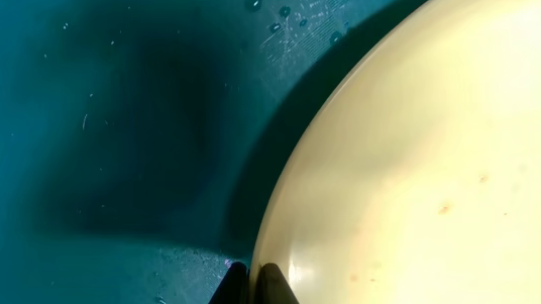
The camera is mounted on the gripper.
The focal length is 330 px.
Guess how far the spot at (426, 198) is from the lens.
10.8 cm

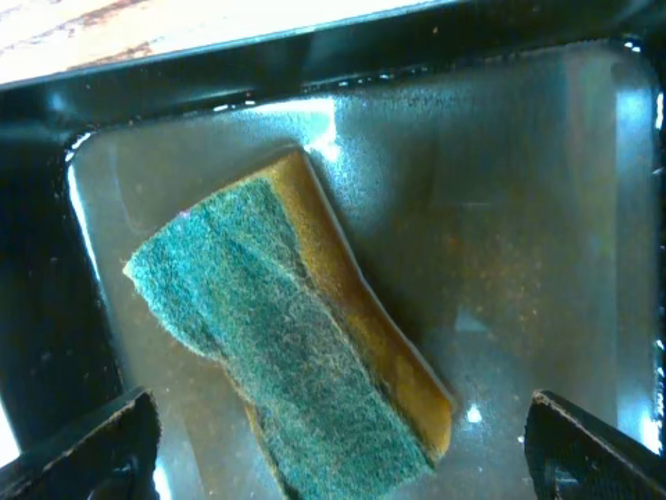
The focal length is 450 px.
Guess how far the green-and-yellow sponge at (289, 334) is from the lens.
11.7 cm

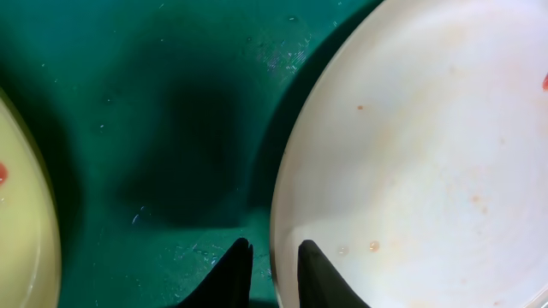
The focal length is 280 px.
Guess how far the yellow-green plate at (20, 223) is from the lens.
9.1 cm

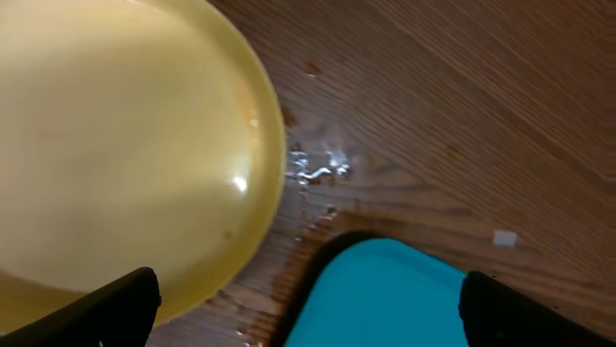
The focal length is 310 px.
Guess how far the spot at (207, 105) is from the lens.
18.3 cm

